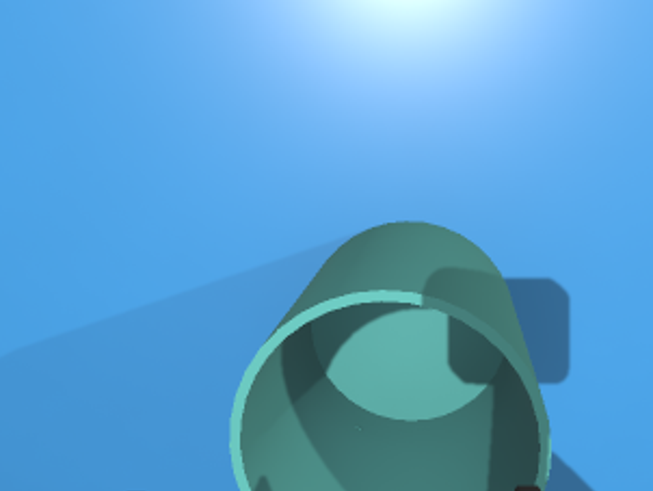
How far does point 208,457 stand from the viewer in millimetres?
346

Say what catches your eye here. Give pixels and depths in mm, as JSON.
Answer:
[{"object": "mug", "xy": [392, 418], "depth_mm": 324}]

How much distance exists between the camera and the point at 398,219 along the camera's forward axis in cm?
31.2

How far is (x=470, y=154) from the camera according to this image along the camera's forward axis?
0.991 feet

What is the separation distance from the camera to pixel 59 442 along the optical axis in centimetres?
35.6

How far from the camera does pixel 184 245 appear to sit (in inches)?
12.94

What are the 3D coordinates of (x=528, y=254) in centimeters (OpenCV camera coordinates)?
(8.4, 0.4, 30.6)

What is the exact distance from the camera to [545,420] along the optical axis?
0.656ft

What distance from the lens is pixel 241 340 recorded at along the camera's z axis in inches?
13.11

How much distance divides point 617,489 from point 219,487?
174mm

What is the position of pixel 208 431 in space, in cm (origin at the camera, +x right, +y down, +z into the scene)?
(-5.1, 8.2, 34.4)

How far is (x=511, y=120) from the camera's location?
0.30 metres
